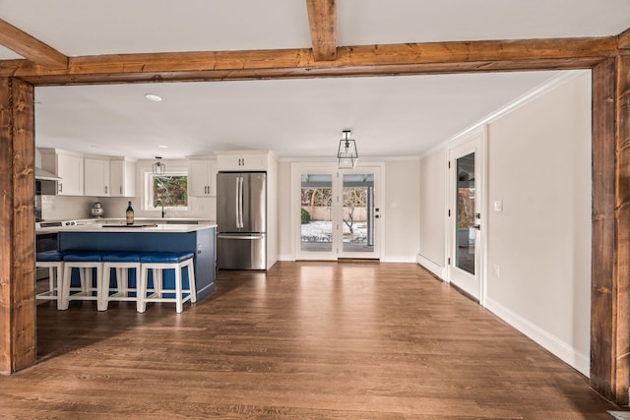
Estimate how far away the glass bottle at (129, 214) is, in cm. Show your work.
Endpoints: (129, 201), (129, 225)
Actual span ≈ 33.8 cm
Apparent span = 225 - 201 = 24 px
Focal length ≈ 310 px
Depth = focal length * actual span / apparent span = 310 * 33.8 / 24 = 436.6 cm
